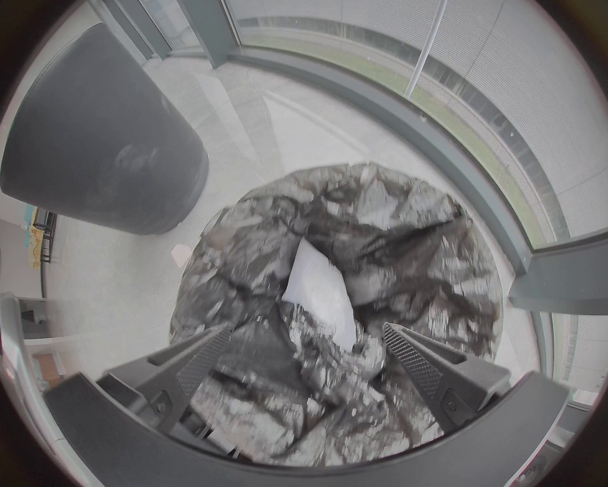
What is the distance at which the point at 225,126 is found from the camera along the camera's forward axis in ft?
1.33

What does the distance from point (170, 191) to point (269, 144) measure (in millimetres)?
258

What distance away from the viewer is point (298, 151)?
36.4cm

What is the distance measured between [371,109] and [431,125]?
0.544 feet

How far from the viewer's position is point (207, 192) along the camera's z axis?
37.0 cm

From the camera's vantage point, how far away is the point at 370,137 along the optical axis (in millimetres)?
354

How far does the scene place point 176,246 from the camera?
35.6cm

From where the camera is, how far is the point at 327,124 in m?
0.37

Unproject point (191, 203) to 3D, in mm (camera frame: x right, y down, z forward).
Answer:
(-274, -101, 351)

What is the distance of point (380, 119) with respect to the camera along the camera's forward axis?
1.157 feet

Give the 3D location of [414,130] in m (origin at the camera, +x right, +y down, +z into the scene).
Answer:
(0.274, -0.279, 0.303)

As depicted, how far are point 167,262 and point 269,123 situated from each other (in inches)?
18.07

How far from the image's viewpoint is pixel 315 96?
1.280ft

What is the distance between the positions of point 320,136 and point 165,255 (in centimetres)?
50.2

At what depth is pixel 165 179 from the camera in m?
0.25

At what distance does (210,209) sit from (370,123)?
468mm

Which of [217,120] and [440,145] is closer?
[440,145]

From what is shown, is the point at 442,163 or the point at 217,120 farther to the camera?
the point at 217,120

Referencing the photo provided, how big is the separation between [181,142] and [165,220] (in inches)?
6.95

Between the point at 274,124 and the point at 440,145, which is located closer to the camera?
the point at 440,145

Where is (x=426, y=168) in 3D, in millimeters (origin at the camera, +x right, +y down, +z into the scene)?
(307, -189, 329)
